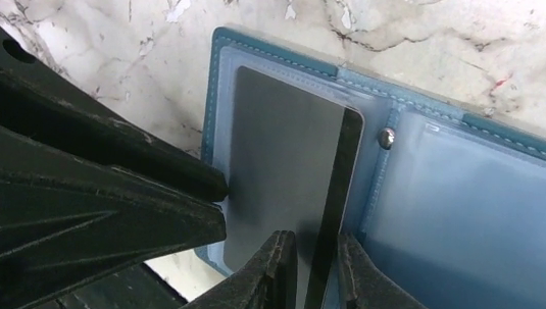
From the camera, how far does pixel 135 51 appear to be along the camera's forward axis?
21.9cm

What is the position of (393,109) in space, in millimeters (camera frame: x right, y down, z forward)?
(36, -13, 129)

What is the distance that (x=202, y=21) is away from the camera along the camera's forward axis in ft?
0.604

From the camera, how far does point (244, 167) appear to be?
16.9cm

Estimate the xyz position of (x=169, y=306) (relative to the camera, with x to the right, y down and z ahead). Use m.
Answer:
(-0.055, 0.082, 0.242)

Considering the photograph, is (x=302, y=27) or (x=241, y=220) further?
(x=241, y=220)

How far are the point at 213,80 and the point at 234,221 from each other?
0.056m

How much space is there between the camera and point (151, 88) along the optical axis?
215 mm

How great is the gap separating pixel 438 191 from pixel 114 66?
175mm

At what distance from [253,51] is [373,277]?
0.097m

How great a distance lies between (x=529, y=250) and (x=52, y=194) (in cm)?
13.2

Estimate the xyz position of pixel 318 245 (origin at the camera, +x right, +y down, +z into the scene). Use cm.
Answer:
(1.6, 3.1, 15.0)

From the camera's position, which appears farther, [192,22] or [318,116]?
[192,22]

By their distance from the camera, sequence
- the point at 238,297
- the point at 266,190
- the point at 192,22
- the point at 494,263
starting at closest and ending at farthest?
1. the point at 238,297
2. the point at 494,263
3. the point at 266,190
4. the point at 192,22

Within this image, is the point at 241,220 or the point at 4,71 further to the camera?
the point at 241,220

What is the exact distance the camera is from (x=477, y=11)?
111 mm

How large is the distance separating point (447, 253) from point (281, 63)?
83 mm

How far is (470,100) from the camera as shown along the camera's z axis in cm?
11.6

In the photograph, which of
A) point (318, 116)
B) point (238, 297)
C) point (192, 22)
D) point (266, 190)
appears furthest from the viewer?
point (192, 22)

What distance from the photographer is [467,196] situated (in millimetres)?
116

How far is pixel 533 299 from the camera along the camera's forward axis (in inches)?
4.23

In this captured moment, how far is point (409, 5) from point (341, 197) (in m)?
0.060

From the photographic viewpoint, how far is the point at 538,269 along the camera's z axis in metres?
0.106
